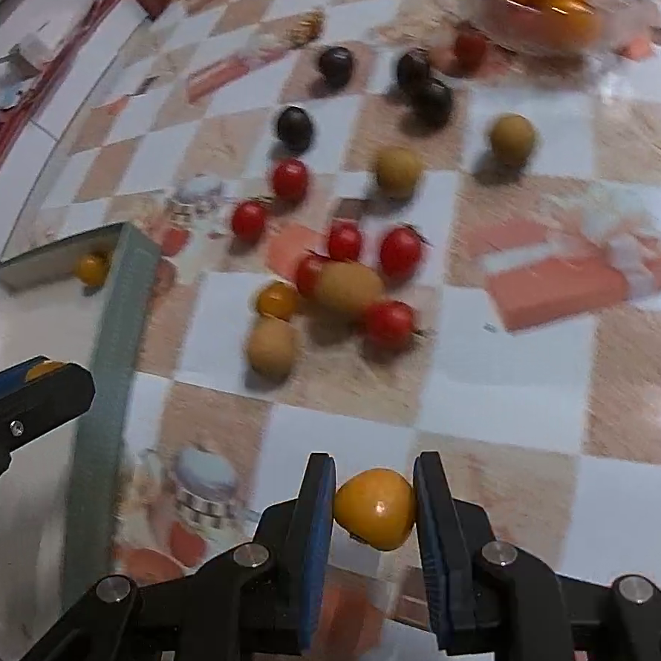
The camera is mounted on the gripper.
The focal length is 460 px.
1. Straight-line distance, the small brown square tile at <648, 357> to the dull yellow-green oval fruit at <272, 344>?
~16 centimeters
